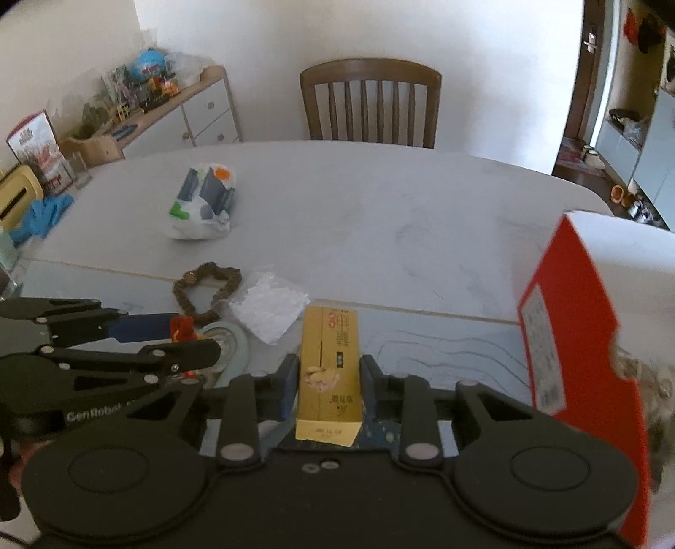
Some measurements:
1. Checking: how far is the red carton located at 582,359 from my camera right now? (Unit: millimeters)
About 137mm.
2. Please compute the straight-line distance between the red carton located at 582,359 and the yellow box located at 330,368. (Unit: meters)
About 0.148m apart.
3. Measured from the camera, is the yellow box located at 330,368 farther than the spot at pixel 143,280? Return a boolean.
False
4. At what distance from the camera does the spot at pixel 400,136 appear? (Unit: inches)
I'd estimate 38.7in.
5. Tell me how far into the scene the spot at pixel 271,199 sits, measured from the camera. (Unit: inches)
Looks like 14.8in.
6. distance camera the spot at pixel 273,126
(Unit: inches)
Estimated at 43.7in.
